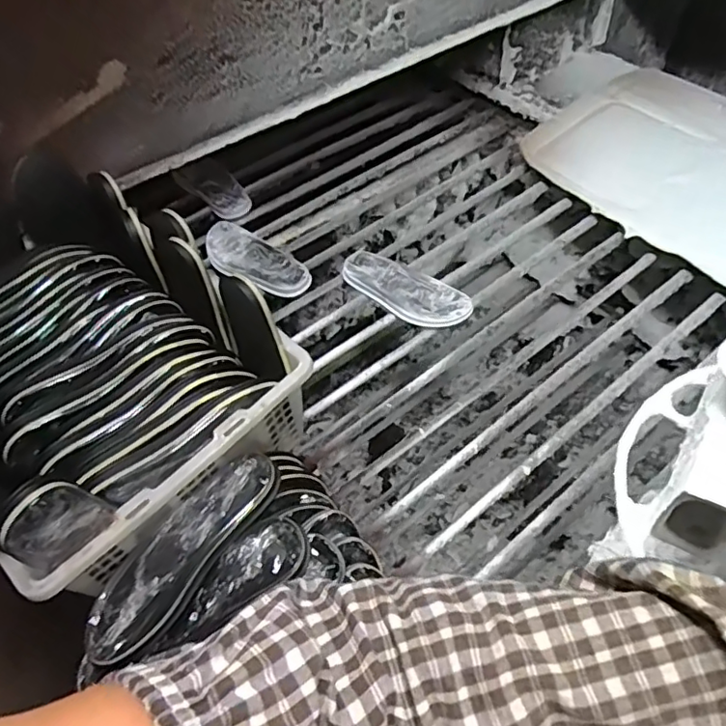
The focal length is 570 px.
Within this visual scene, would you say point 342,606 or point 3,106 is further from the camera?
point 3,106

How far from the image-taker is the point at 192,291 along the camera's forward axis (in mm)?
676

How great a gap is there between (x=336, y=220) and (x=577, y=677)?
1.01m

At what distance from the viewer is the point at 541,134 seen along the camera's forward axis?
3.803 ft

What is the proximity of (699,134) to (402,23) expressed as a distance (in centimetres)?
61.1

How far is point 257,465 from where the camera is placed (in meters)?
0.61

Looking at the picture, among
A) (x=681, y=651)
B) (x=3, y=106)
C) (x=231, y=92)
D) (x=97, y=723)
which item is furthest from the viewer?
(x=231, y=92)

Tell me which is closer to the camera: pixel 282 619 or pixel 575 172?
pixel 282 619

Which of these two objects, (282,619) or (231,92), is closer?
(282,619)

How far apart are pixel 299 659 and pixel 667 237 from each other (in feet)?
3.26

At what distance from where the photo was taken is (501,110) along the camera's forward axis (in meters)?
1.35

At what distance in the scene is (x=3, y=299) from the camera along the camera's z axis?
713mm

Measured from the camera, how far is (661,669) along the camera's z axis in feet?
0.83

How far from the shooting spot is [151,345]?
0.65 meters

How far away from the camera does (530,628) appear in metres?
0.27

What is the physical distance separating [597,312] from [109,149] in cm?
111.9

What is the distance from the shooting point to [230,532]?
0.56m

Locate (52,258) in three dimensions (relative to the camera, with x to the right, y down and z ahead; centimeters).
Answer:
(-40.1, -13.5, 73.8)

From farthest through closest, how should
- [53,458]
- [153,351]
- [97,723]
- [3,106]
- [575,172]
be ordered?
1. [575,172]
2. [3,106]
3. [153,351]
4. [53,458]
5. [97,723]

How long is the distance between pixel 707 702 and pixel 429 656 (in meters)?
0.12

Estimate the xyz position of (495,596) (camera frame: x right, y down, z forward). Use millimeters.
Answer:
(67, 118, 290)

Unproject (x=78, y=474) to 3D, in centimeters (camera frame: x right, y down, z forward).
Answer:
(-27.7, 10.9, 55.6)

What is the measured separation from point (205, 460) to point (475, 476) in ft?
2.50
